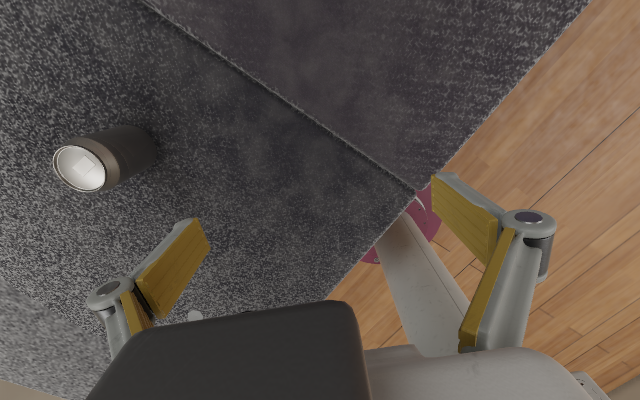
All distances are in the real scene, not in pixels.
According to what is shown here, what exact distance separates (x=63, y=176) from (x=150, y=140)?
0.108 m

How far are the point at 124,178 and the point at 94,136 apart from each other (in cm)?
5.5

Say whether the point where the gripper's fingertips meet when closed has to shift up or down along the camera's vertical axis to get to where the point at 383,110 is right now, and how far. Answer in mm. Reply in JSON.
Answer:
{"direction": "up", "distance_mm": 135}

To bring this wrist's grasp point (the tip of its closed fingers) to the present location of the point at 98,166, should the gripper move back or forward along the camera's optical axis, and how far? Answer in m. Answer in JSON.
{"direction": "forward", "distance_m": 0.134}

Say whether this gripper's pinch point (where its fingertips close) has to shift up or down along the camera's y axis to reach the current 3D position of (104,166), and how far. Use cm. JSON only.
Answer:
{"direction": "up", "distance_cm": 4.6}

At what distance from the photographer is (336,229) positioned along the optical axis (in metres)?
0.473

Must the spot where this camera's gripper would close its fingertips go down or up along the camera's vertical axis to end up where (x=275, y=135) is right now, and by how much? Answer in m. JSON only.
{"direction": "up", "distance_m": 0.103}

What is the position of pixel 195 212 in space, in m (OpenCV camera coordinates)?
(-0.206, 0.021, 0.454)

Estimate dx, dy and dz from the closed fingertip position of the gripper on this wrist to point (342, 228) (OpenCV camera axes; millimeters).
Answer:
(42, 41, 300)

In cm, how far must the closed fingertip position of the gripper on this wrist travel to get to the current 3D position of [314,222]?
29.5

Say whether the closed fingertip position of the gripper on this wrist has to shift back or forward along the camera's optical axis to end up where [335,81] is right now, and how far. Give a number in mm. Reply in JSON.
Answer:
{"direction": "forward", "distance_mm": 200}

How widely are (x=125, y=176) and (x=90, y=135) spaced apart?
56 millimetres

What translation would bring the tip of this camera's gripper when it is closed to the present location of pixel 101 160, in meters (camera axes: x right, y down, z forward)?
(-0.239, -0.052, 0.132)

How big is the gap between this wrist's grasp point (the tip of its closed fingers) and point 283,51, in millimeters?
276

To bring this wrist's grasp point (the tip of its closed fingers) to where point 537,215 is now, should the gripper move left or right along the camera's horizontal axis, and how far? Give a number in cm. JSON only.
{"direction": "right", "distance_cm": 8.6}

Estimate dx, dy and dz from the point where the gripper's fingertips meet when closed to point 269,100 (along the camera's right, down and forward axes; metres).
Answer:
(-0.067, -0.148, 0.212)

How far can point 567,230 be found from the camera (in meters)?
1.238

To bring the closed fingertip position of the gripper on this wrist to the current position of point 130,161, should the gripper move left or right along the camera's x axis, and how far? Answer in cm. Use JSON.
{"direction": "left", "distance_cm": 23.2}

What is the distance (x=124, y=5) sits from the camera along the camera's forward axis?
1.101ft

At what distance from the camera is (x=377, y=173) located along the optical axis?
432mm
